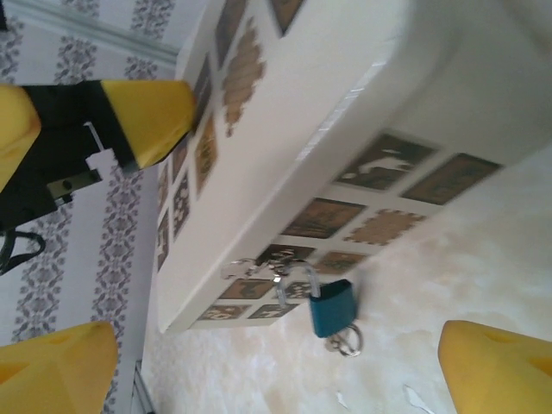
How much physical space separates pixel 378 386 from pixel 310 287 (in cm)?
6.5

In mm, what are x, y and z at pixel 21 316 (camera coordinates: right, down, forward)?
(-508, 212, 669)

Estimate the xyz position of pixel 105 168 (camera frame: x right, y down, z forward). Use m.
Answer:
(-0.386, -0.095, 0.763)

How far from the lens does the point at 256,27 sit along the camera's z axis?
5.40 inches

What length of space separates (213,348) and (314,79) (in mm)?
338

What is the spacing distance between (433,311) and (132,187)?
2.505 ft

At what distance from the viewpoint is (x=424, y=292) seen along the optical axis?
15.2 centimetres

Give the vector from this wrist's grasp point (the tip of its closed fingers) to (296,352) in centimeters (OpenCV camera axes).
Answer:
(1.3, 6.2, 13.9)

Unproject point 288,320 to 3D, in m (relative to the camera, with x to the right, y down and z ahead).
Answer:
(0.009, 0.079, 0.245)

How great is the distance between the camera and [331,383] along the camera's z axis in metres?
0.198

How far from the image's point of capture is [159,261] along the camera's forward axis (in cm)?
25.3

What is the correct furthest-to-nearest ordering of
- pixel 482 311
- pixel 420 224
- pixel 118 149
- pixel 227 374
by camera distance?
pixel 227 374 > pixel 118 149 > pixel 420 224 > pixel 482 311

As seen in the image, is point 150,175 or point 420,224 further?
point 150,175

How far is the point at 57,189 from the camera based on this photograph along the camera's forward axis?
0.197m

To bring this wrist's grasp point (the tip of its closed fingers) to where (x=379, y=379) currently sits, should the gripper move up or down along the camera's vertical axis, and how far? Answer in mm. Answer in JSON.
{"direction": "down", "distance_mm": 49}

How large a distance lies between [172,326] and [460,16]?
0.208m

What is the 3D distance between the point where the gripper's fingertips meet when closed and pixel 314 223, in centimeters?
5.5

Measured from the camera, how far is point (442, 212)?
14.9cm

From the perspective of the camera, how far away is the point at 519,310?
11.9 centimetres

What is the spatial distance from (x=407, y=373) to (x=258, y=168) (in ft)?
0.383

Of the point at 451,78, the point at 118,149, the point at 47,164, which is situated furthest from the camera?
the point at 118,149

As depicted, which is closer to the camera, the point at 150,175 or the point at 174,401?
the point at 174,401

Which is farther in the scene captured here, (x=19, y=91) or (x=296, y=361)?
(x=296, y=361)

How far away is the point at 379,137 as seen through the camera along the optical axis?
3.81 inches

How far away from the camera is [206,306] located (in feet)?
0.634

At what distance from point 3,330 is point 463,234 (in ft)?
2.716

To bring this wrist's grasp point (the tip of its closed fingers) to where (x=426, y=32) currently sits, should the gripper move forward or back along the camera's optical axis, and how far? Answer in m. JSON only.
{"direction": "back", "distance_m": 0.021}
